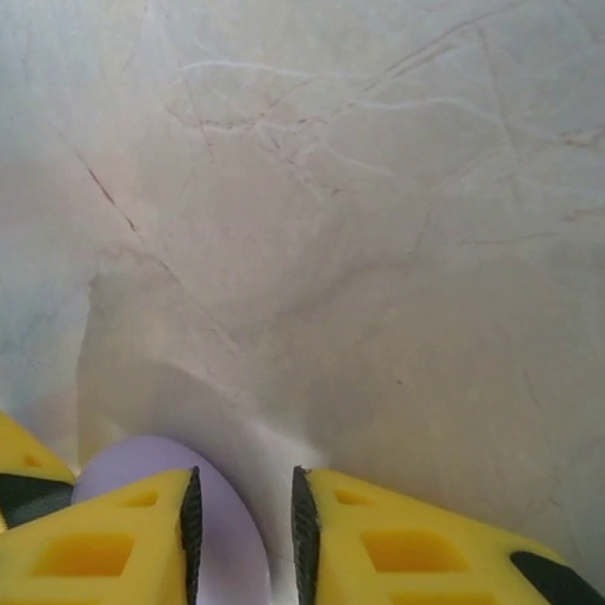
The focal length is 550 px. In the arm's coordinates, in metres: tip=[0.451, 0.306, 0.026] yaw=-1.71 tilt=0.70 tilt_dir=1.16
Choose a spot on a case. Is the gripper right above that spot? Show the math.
Case: at (232, 569)
Going straight down, the gripper lands at: (282, 468)
Gap right in the image ≈ -0.004 m
Gap up in the image ≈ -0.019 m
Image right, in the arm's axes = (cos(yaw), sin(yaw)) = (cos(-1.71), sin(-1.71)) = (-0.139, -0.990)
Image up, in the arm's axes = (-sin(yaw), cos(yaw)) = (0.990, -0.139)
Move = gap right × image right + gap up × image up = -0.004 × (-0.139, -0.990) + (-0.019) × (0.990, -0.139) = (-0.018, 0.007) m
Target = tip + move = (0.451, 0.306) + (-0.018, 0.007) = (0.433, 0.313) m
Length of the move = √((-0.018)² + 0.007²) = 0.019 m
Lined up (within 0.02 m)? 0.019 < 0.02, so yes
